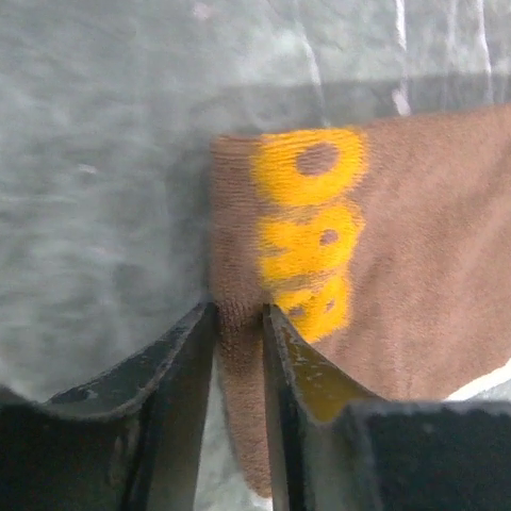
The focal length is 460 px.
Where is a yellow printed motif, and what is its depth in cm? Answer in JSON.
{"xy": [307, 162], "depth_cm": 14.5}
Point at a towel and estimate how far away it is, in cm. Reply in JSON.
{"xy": [404, 226], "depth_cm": 17.7}
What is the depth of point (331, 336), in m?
0.168
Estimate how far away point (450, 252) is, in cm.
19.3
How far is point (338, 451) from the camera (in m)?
0.037
